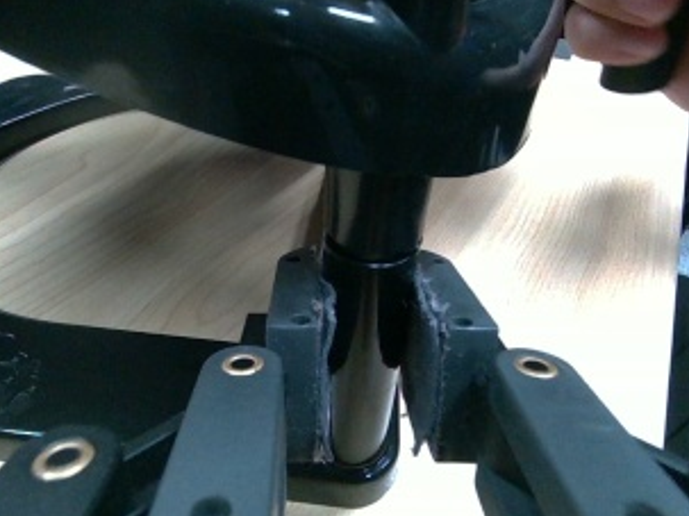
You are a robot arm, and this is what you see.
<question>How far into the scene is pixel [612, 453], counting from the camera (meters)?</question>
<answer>0.06</answer>
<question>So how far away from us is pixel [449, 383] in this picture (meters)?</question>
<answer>0.08</answer>
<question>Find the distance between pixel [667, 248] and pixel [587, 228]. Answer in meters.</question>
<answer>0.03</answer>
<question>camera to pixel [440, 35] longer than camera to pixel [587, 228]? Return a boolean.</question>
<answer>False</answer>
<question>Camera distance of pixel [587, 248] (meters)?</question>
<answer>0.21</answer>
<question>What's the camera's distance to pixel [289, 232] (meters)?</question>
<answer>0.20</answer>
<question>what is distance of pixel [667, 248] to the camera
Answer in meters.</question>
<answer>0.22</answer>
